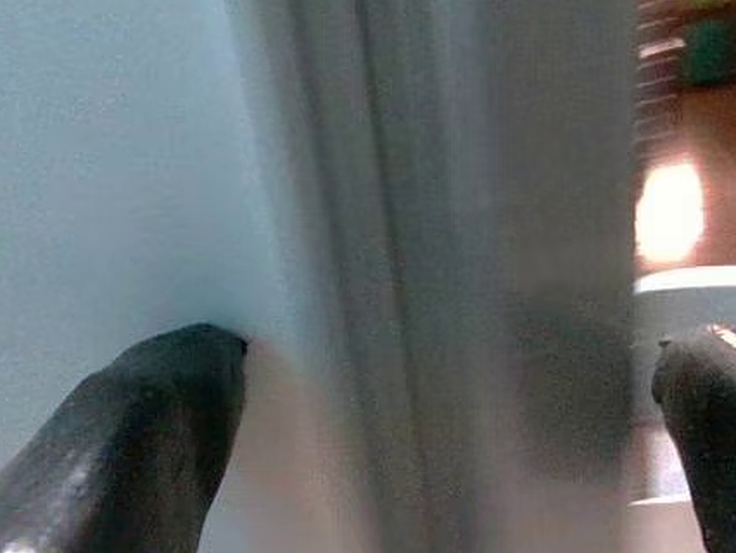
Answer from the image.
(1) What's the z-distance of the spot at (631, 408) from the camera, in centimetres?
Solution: Approx. 10.9 centimetres.
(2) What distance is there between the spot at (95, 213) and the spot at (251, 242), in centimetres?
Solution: Approx. 2.1 centimetres.
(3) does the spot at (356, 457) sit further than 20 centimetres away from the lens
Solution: Nope.
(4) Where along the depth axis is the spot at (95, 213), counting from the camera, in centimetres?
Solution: Approx. 9.4 centimetres.
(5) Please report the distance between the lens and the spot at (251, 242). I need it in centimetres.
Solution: Approx. 9.3 centimetres.
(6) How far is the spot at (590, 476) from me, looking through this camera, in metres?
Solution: Approx. 0.113 metres.
